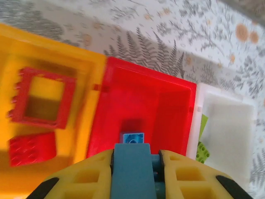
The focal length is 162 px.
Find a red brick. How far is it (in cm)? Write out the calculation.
Position in the image: (32, 149)
Edges: (30, 134), (34, 163)
Apparent span = sqrt((34 - 30)^2 + (163 - 134)^2) = 29 px
Physical span ≈ 3.4 cm
Depth = focal length * physical span / apparent span = 162 * 3.4 / 29 = 19.0 cm
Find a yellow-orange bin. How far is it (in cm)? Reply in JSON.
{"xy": [89, 66], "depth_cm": 17.2}
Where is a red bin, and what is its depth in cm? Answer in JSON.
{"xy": [144, 95], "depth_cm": 26.3}
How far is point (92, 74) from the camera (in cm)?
16.2
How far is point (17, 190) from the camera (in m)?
0.17
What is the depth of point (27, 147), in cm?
18.7
